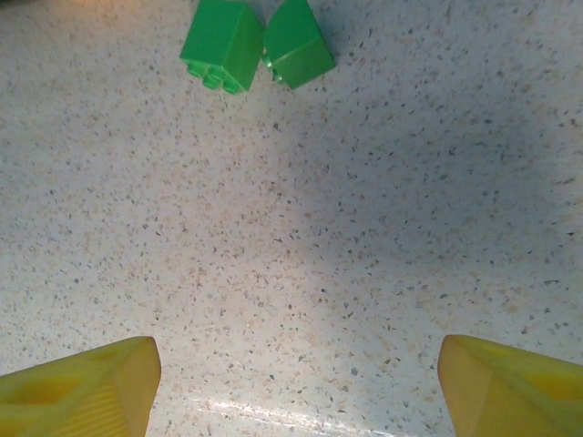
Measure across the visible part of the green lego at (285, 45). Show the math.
Actual span ≈ 3.3 cm
Opposite edges: (262, 56), (320, 30)
Span in the image = √((320 − 262)² + (56 − 30)²) = 64 px
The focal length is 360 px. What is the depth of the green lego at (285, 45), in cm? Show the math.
Distance = focal length × actual span ÷ span in the image = 360 × 3.3 ÷ 64 = 18.6 cm
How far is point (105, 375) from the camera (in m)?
0.07
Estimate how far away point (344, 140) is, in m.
0.20
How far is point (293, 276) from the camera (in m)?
0.20
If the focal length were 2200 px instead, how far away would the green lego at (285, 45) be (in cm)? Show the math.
Distance = focal length × actual span ÷ span in the image = 2200 × 3.3 ÷ 64 = 113.4 cm
